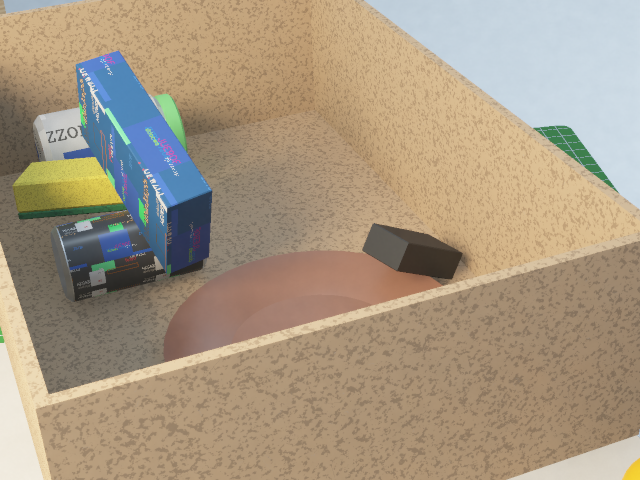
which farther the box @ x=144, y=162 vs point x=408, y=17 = point x=408, y=17
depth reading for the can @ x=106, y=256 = 922mm
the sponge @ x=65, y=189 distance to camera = 962mm
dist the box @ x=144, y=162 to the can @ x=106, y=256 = 109mm
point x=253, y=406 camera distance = 639mm
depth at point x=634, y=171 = 2586mm
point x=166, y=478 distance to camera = 640mm
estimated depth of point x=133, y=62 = 1144mm
